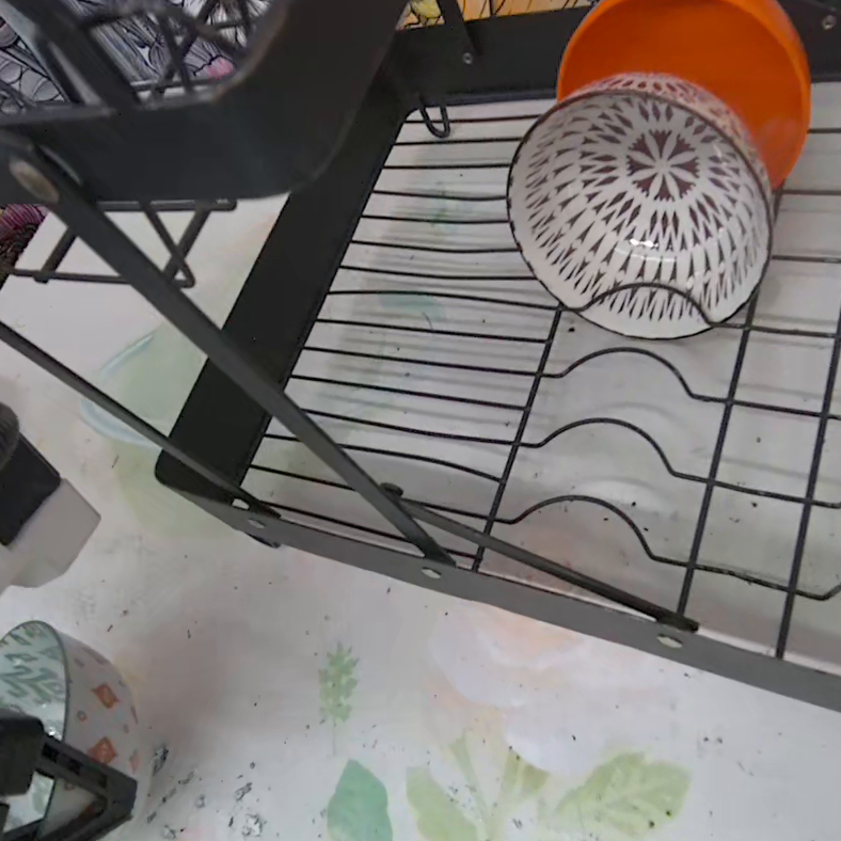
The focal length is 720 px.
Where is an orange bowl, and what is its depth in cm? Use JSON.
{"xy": [689, 22], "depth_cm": 29.6}
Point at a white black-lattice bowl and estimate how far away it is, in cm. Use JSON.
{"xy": [640, 191], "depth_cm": 33.5}
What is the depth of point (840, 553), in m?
0.279
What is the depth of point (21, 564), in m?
0.233
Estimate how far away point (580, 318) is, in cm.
36.7
